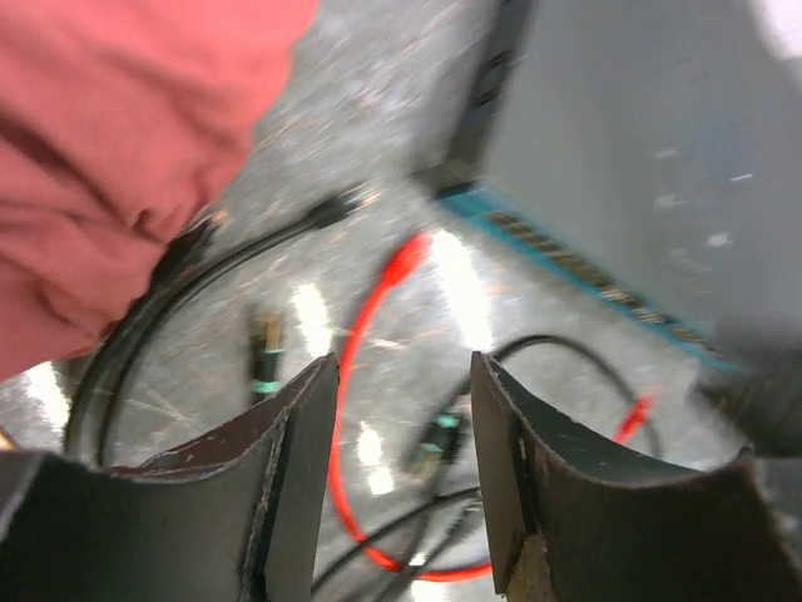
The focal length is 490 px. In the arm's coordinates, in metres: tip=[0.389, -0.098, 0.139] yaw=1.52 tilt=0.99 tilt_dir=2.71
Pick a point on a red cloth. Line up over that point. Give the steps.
Red cloth: pixel (134, 99)
Where the gripper would land: (285, 339)
Offset right in the image ~ -0.072 m
Offset up in the image ~ 0.094 m
Image right, in the arm's axes = (cos(yaw), sin(yaw)) = (cos(1.52), sin(1.52)) = (0.051, 0.999)
Image up, in the arm's axes = (-sin(yaw), cos(yaw)) = (-0.999, 0.051)
Move = offset right * image right + offset up * image up = -0.072 * (0.051, 0.999) + 0.094 * (-0.999, 0.051) = (-0.098, -0.067) m
Goal = tip + move = (0.389, -0.098) + (-0.098, -0.067) = (0.291, -0.165) m
Length of the move = sqrt((-0.098)**2 + (-0.067)**2) = 0.119 m
Lined up before the move (within 0.02 m)? 0.119 >= 0.02, so no
